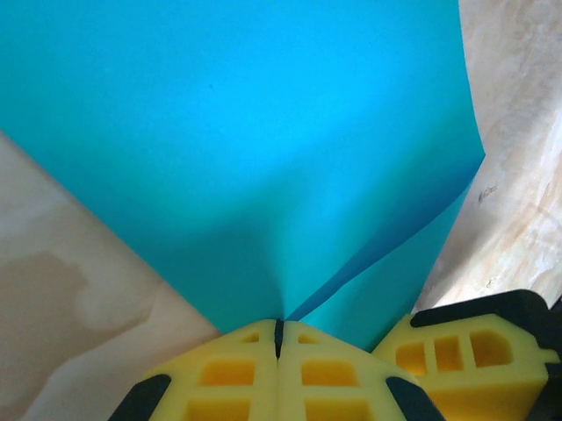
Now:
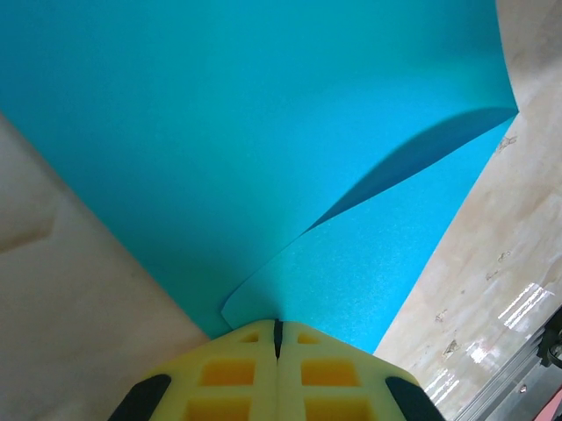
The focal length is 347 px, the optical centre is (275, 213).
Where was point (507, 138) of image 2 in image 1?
[489, 187]
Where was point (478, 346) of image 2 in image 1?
hidden
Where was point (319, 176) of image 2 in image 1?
[343, 243]
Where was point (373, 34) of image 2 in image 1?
[384, 134]
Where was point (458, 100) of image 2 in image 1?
[449, 168]
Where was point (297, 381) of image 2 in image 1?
on the gripper
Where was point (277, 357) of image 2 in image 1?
on the gripper
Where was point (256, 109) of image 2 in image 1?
[300, 202]
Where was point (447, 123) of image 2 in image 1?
[441, 187]
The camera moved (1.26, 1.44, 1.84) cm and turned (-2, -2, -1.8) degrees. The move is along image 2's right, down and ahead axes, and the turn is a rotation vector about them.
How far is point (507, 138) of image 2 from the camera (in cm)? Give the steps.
Match in image 1: (489, 187)
Lens distortion: small
Corrected for the turn = (489, 187) rotated by (2, 2, 1.8) degrees = (508, 181)
Shift in y = 181 - 138 = 43 px
Pixels from centre = 181 - 213 = -32 px
Depth = (focal length * move down - pixels from centre * move ahead) / shift = (347 * 1.44 - (-32) * 1.84) / 43 = (499.68 - (-58.88)) / 43 = 558.56 / 43 = 13.0 cm
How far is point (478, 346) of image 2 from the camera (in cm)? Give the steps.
Match in image 1: hidden, so can't triangulate
Estimated depth ≈ 20.5 cm
